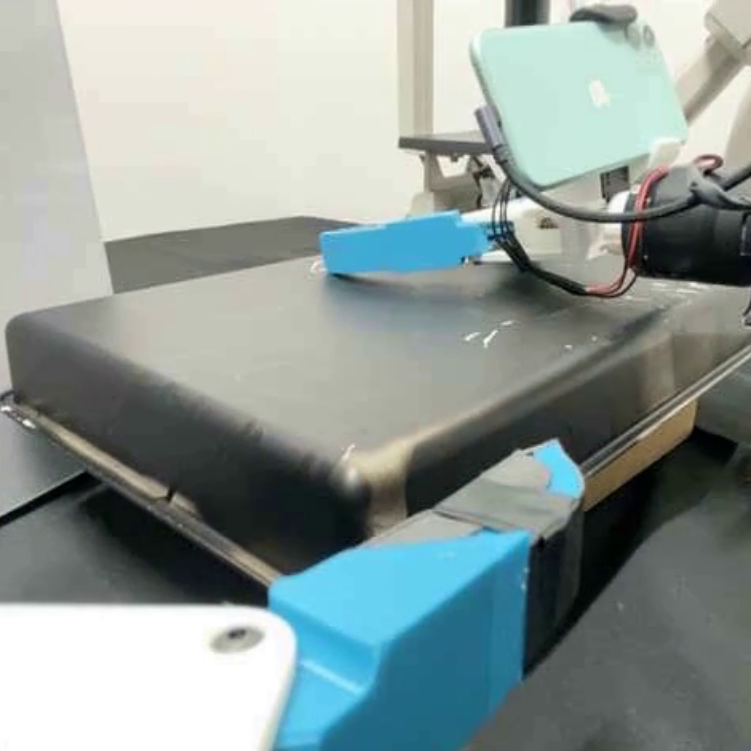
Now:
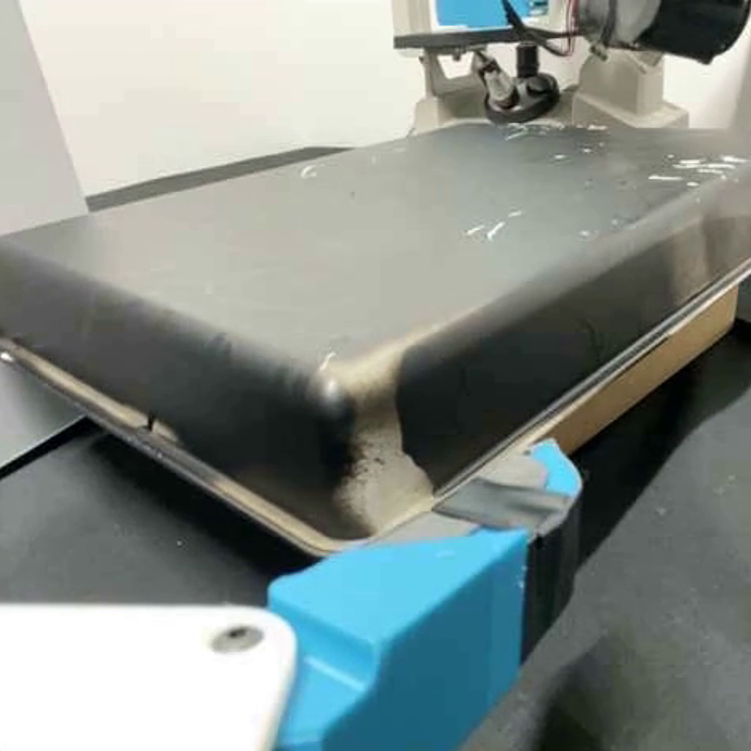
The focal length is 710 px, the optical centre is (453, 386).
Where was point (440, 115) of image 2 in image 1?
[435, 209]
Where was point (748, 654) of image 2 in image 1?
[692, 743]
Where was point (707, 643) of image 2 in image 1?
[656, 731]
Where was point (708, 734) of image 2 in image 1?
out of view
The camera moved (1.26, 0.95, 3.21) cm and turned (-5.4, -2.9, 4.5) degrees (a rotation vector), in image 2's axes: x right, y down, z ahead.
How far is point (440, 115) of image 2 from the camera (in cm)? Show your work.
Same point in image 1: (435, 209)
Lens distortion: small
Corrected for the turn = (435, 209) rotated by (5.4, 2.9, -4.5) degrees = (454, 137)
Parallax in y = 137 − 115 = 22 px
Pixels from centre = 137 − 386 = -249 px
Depth = (focal length × move down − pixels from centre × move ahead) ÷ parallax = (710 × 0.95 − (-249) × 3.21) ÷ 22 = (674.5 − (-799.29)) ÷ 22 = 1473.79 ÷ 22 = 67.0 cm
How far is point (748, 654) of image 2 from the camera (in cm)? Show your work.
Same point in image 1: (692, 743)
Lens distortion: small
Corrected for the turn = (692, 743) rotated by (5.4, 2.9, -4.5) degrees = (746, 648)
Parallax in y = 648 − 654 = -6 px, too small to triangulate
Estimated depth ≈ 22.7 cm
